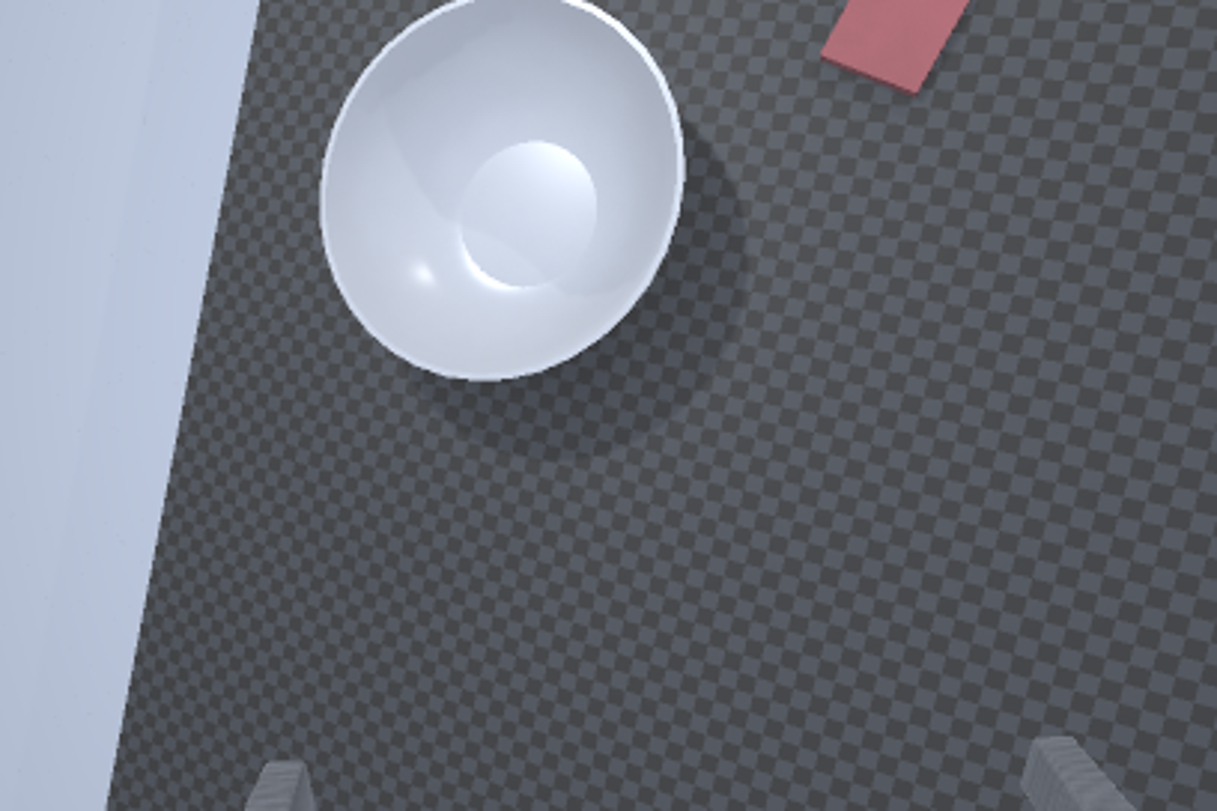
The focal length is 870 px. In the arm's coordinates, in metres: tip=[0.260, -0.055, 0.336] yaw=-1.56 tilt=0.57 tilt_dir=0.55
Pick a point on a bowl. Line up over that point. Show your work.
Bowl: at (502, 183)
Spot straight below the gripper: (786, 550)
Error right in the picture ≈ -0.136 m
Error up in the picture ≈ 0.190 m
Picture right, in the arm's axes = (cos(yaw), sin(yaw)) = (cos(-1.56), sin(-1.56)) = (0.011, -1.000)
Picture up, in the arm's axes = (-sin(yaw), cos(yaw)) = (1.000, 0.011)
Move = error right · picture right + error up · picture up = -0.136 · (0.011, -1.000) + 0.190 · (1.000, 0.011) = (0.189, 0.138) m
Target = tip + move = (0.260, -0.055) + (0.189, 0.138) = (0.449, 0.083) m
Length of the move = √(0.189² + 0.138²) = 0.234 m
Already lined up (within 0.02 m)? 0.234 ≥ 0.02, so no
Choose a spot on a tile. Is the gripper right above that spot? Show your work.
Tile: at (896, 28)
Spot straight below the gripper: (786, 550)
Error right in the picture ≈ 0.056 m
Error up in the picture ≈ 0.234 m
Picture right, in the arm's axes = (cos(yaw), sin(yaw)) = (cos(-1.56), sin(-1.56)) = (0.011, -1.000)
Picture up, in the arm's axes = (-sin(yaw), cos(yaw)) = (1.000, 0.011)
Move = error right · picture right + error up · picture up = 0.056 · (0.011, -1.000) + 0.234 · (1.000, 0.011) = (0.235, -0.053) m
Target = tip + move = (0.260, -0.055) + (0.235, -0.053) = (0.495, -0.108) m
Length of the move = √(0.235² + (-0.053)²) = 0.241 m
Lined up (within 0.02 m)? 0.241 ≥ 0.02, so no
